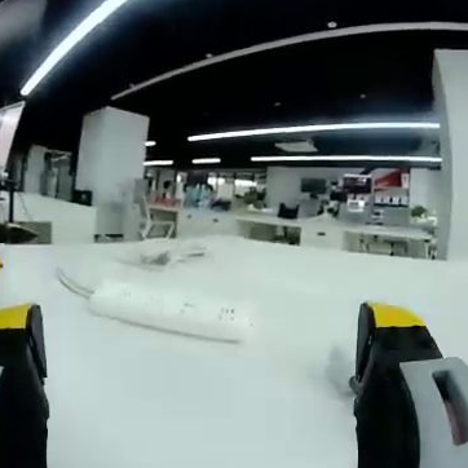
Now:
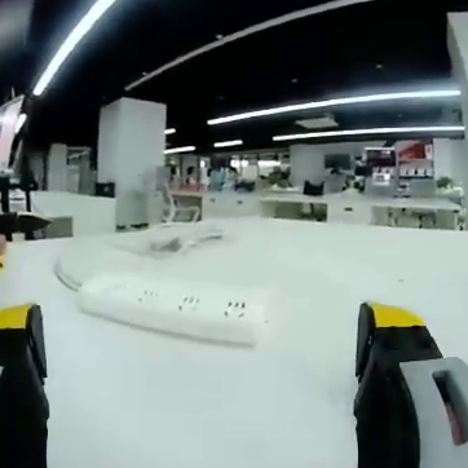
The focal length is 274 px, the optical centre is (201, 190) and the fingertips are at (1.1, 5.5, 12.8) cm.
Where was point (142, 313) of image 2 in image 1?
[150, 316]
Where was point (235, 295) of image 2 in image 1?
[226, 304]
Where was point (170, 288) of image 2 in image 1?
[171, 296]
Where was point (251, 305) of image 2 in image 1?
[239, 315]
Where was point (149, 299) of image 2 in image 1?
[154, 304]
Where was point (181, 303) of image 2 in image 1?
[183, 307]
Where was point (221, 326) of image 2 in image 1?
[217, 327]
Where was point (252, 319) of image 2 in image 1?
[242, 323]
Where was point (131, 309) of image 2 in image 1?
[140, 312]
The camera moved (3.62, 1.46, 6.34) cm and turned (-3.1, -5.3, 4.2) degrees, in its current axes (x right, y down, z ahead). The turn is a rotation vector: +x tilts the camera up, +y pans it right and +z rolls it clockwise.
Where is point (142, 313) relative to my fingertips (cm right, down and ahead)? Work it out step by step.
Same point in image 1: (150, 316)
Lens distortion: significant, but it mostly cancels in the depth
Without the rotation = (150, 316) rotated by (3.1, 5.3, -4.2) degrees = (185, 300)
Parallax in x = 185 - 142 = 43 px
Pixels from centre = 185 - 201 = -16 px
Depth = (focal length * move right - pixels from centre * move ahead) / parallax = (274 * 3.62 - (-16) * 6.34) / 43 = (991.88 - (-101.44)) / 43 = 1093.32 / 43 = 25.4 cm
Right of the camera ~ -5.9 cm
Down from the camera ~ 12.5 cm
Offset = (right, down, depth) - fingertips = (-5.9, 12.5, 25.4) - (1.1, 5.5, 12.8) = (-7.0, 7.0, 12.6) cm
Would closing now pinch that exact spot? no
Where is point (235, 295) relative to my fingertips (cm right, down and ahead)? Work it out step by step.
Same point in image 1: (226, 304)
Lens distortion: small
Without the rotation = (226, 304) rotated by (3.1, 5.3, -4.2) degrees = (259, 285)
Parallax in x = 259 - 235 = 24 px
Pixels from centre = 259 - 201 = 58 px
Depth = (focal length * move right - pixels from centre * move ahead) / parallax = (274 * 3.62 - 58 * 6.34) / 24 = (991.88 - 367.72) / 24 = 624.16 / 24 = 26.0 cm
Right of the camera ~ 3.5 cm
Down from the camera ~ 10.6 cm
Offset = (right, down, depth) - fingertips = (3.5, 10.6, 26.0) - (1.1, 5.5, 12.8) = (2.4, 5.1, 13.2) cm
Would closing now pinch that exact spot? no
